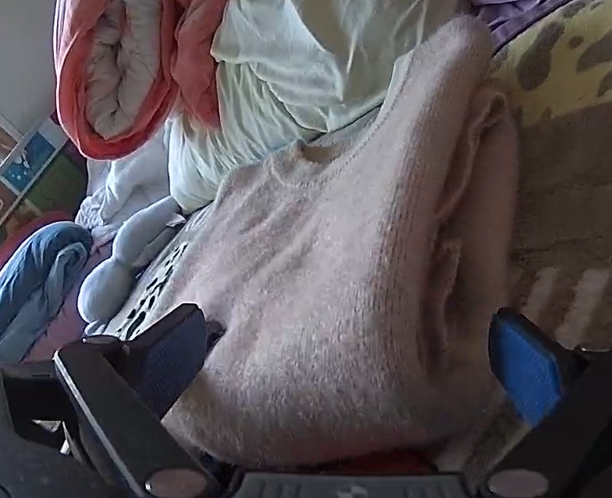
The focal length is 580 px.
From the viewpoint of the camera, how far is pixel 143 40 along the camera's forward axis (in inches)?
24.95

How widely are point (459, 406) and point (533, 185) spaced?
107 millimetres

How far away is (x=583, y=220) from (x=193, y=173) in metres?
0.633

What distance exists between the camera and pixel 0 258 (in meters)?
1.336

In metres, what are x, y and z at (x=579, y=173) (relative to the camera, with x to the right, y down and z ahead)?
(0.098, -0.026, 0.192)

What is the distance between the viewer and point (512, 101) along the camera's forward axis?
0.884 feet

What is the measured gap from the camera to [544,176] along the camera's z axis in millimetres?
209

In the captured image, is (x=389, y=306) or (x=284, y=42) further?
(x=284, y=42)

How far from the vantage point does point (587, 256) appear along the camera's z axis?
0.164 m

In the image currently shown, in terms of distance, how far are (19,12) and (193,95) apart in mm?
1216

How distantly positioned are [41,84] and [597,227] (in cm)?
163.6

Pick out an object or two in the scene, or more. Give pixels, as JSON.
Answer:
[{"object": "pale pink knitted sweater", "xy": [354, 276]}]

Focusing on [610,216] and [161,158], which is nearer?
[610,216]

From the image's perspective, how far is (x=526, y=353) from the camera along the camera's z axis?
0.106 m

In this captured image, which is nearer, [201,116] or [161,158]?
[201,116]

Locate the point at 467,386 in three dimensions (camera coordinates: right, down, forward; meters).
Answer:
(0.041, 0.036, 0.144)

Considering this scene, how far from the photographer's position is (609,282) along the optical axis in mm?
149

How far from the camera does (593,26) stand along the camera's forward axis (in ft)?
0.799
